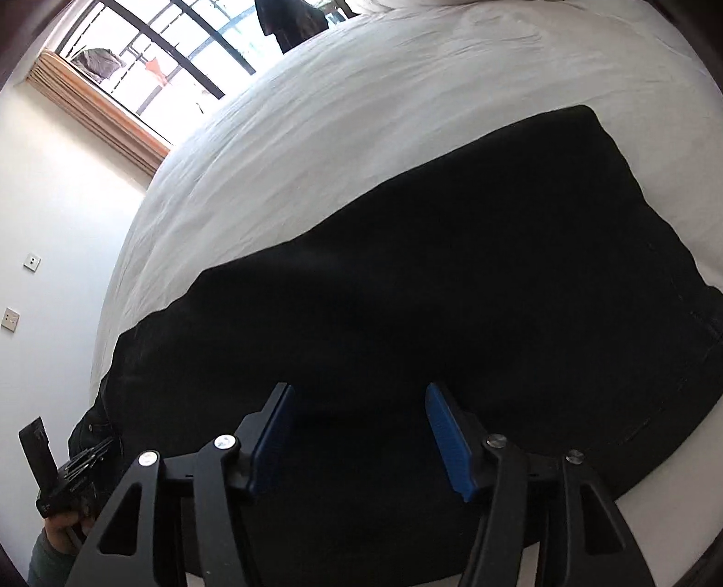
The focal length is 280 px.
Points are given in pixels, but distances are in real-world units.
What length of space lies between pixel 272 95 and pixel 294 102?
0.170 m

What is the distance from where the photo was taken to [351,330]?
13.9 cm

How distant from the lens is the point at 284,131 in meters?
0.302

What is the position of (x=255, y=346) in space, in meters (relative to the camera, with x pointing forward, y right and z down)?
(0.160, -0.064, 0.031)

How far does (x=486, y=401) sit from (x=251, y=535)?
0.482 ft

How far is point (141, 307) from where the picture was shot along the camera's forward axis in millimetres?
305

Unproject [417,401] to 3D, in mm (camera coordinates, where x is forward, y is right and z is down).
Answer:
(114, 24, 46)

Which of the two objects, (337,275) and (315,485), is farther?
(337,275)

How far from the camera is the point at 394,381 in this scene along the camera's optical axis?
12.1cm

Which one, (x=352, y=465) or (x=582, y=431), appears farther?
(x=352, y=465)

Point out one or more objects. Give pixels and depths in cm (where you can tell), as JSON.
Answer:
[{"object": "pants", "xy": [429, 280], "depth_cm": 13.0}, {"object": "window", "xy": [152, 49]}]

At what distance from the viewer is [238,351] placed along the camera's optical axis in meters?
0.164

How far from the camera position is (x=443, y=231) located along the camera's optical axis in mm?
137

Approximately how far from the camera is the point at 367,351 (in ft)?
0.430

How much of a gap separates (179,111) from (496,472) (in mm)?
3323

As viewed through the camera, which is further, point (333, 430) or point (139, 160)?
point (139, 160)

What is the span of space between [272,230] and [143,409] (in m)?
0.209

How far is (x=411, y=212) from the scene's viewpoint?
0.486 ft
